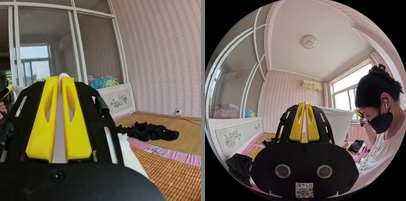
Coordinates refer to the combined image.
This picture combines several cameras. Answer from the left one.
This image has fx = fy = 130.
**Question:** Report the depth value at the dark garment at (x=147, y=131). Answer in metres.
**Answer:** The camera is 1.416 metres from the dark garment at (x=147, y=131).

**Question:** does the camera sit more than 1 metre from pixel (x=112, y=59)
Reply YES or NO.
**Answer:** YES

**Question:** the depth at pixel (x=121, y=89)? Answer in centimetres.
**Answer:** Looks like 216.3 centimetres.

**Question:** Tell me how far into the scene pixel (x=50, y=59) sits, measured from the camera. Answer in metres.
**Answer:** 1.550 metres, roughly.

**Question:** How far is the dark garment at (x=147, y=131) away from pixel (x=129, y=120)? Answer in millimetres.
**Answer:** Looks like 509 millimetres.

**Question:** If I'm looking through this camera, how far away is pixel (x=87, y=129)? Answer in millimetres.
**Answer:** It's 75 millimetres away.

